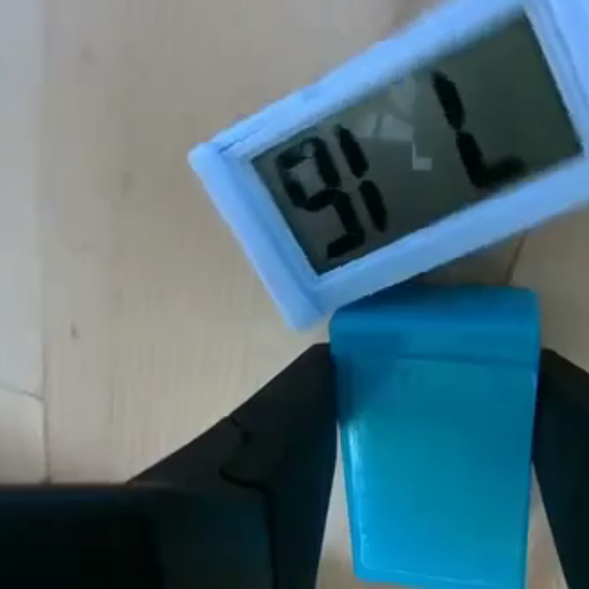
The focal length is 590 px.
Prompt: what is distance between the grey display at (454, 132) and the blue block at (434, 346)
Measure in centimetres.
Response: 3.2 cm

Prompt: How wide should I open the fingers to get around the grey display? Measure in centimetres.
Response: 2.0 cm

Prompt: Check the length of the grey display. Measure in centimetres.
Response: 4.3 cm

